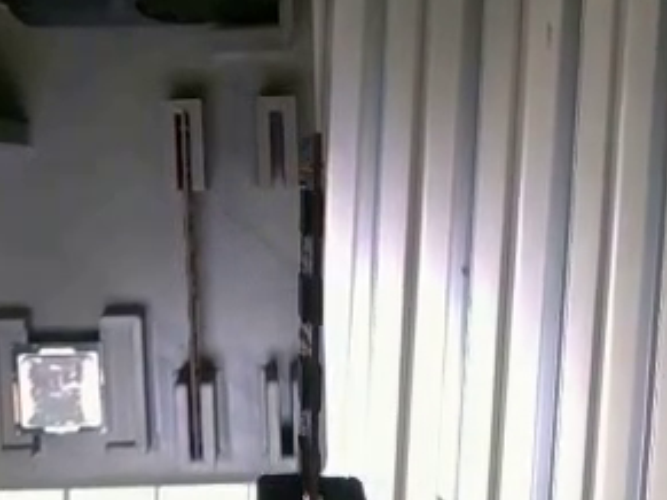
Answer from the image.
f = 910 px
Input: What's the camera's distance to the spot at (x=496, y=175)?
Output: Looks like 15.0 in.
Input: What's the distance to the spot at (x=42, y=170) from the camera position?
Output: The spot at (x=42, y=170) sits about 14.0 in away.
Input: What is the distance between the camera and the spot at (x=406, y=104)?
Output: 14.7 in.
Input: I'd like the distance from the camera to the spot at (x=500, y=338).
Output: It's about 15.3 in away.
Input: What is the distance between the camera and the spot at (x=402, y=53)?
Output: The camera is 14.6 in from the spot at (x=402, y=53).
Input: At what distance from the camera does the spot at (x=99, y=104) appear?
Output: Around 14.0 in.
